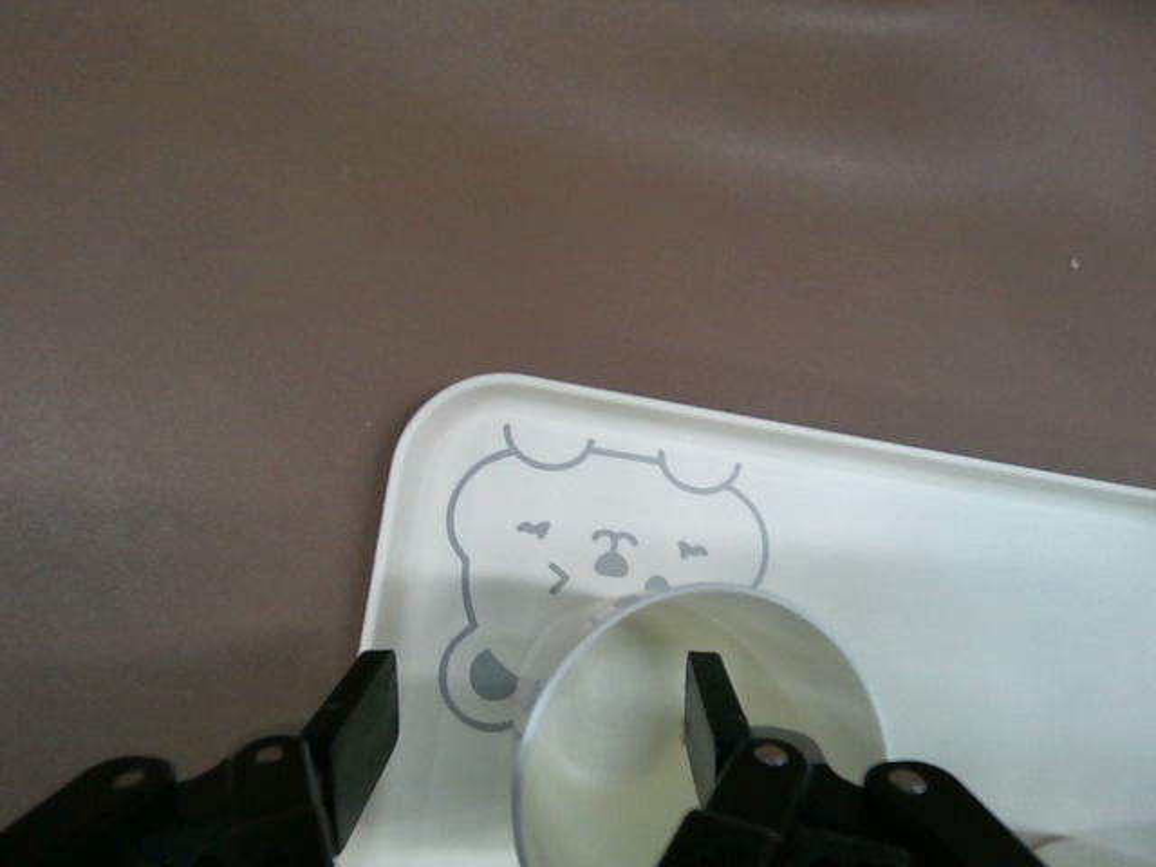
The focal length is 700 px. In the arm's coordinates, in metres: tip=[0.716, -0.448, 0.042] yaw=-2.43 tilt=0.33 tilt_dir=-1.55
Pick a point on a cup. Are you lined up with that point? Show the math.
Cup: at (604, 786)
Going straight down, the gripper lands at: (539, 705)
Gap right in the picture ≈ 0.024 m
Gap up in the picture ≈ -0.032 m
Picture right, in the arm's axes = (cos(yaw), sin(yaw)) = (cos(-2.43), sin(-2.43)) = (-0.757, -0.653)
Picture up, in the arm's axes = (-sin(yaw), cos(yaw)) = (0.653, -0.757)
Move = gap right × picture right + gap up × picture up = 0.024 × (-0.757, -0.653) + (-0.032) × (0.653, -0.757) = (-0.039, 0.009) m
Target = tip + move = (0.716, -0.448) + (-0.039, 0.009) = (0.677, -0.439) m
Length of the move = √((-0.039)² + 0.009²) = 0.040 m
Lined up (within 0.02 m)? 0.040 ≥ 0.02, so no
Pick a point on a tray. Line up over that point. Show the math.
Tray: at (985, 591)
Going straight down, the gripper lands at: (539, 705)
Gap right in the picture ≈ 0.164 m
Gap up in the picture ≈ 0.020 m
Picture right, in the arm's axes = (cos(yaw), sin(yaw)) = (cos(-2.43), sin(-2.43)) = (-0.757, -0.653)
Picture up, in the arm's axes = (-sin(yaw), cos(yaw)) = (0.653, -0.757)
Move = gap right × picture right + gap up × picture up = 0.164 × (-0.757, -0.653) + 0.020 × (0.653, -0.757) = (-0.111, -0.122) m
Target = tip + move = (0.716, -0.448) + (-0.111, -0.122) = (0.605, -0.570) m
Length of the move = √((-0.111)² + (-0.122)²) = 0.165 m
Lined up to begin with (within 0.02 m)? 0.165 ≥ 0.02, so no
